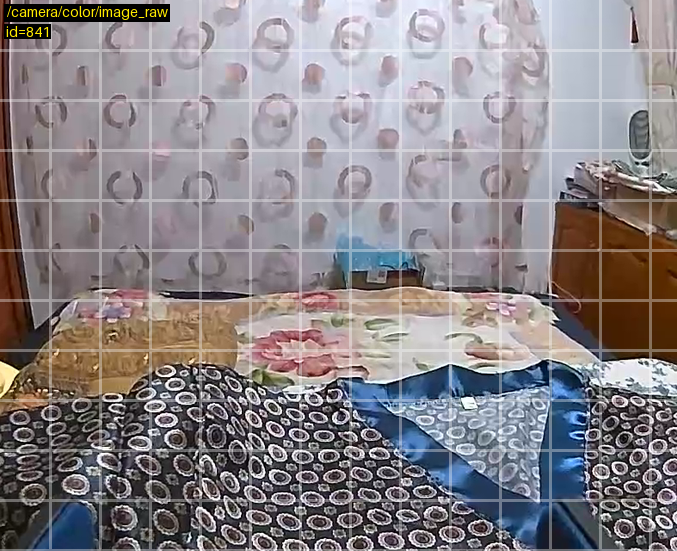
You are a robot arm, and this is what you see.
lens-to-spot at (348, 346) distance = 126 cm
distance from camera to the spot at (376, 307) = 151 cm
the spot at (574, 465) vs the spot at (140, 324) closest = The spot at (574, 465)
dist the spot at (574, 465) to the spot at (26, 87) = 237 cm
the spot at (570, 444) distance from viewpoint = 38 cm
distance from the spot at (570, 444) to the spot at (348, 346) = 90 cm
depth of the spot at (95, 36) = 190 cm
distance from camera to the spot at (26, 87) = 190 cm
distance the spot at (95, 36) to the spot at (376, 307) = 162 cm
